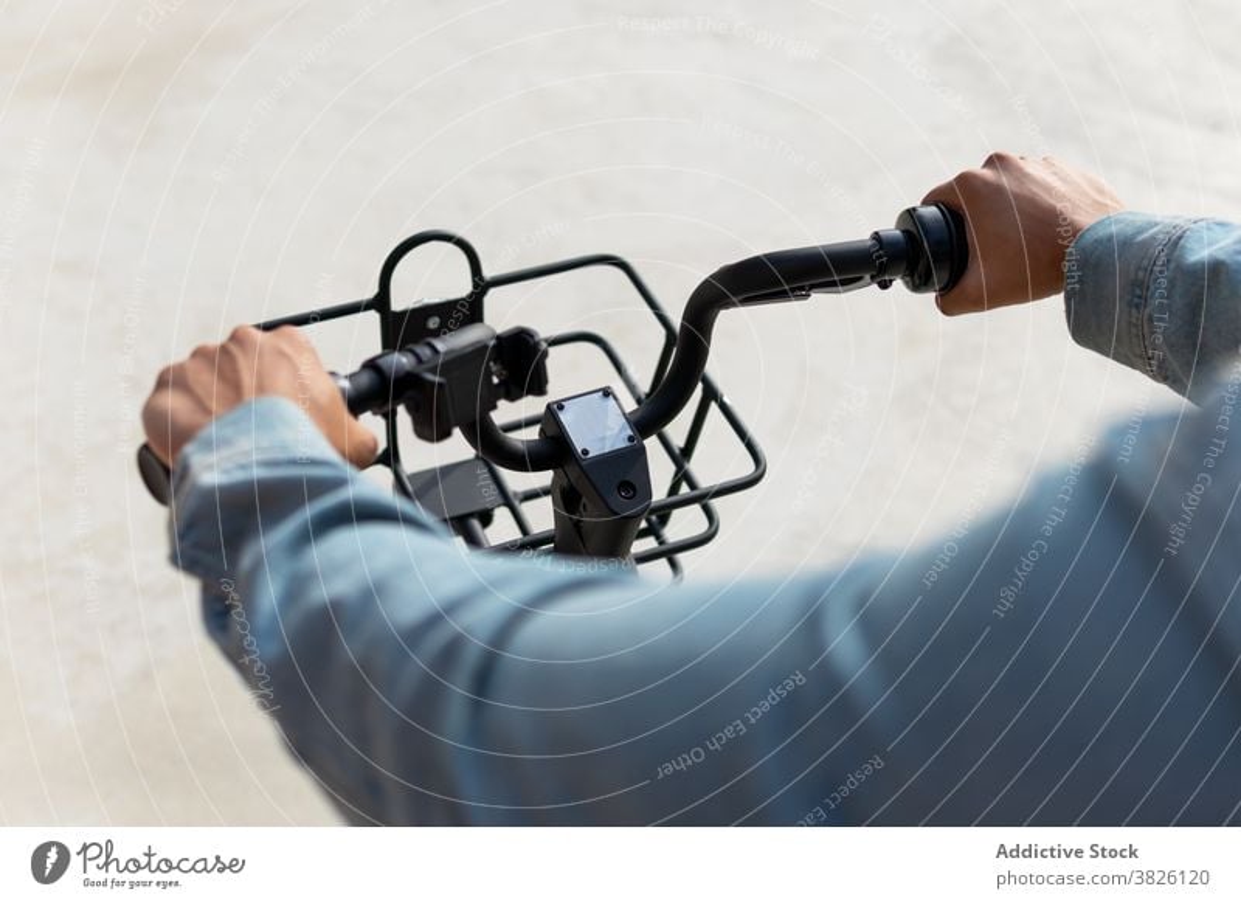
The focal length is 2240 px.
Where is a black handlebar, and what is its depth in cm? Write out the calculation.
Location: (734, 286)
Endpoints: (151, 491), (964, 242)
Apparent span = sqrt((964 - 151)**2 + (491 - 242)**2) = 850 px
Physical span ~ 56.0 cm
Depth = focal length * physical span / apparent span = 2240 * 56.0 / 850 = 147.6 cm
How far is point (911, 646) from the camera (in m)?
1.08
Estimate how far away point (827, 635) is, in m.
1.10
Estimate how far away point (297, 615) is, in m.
1.17
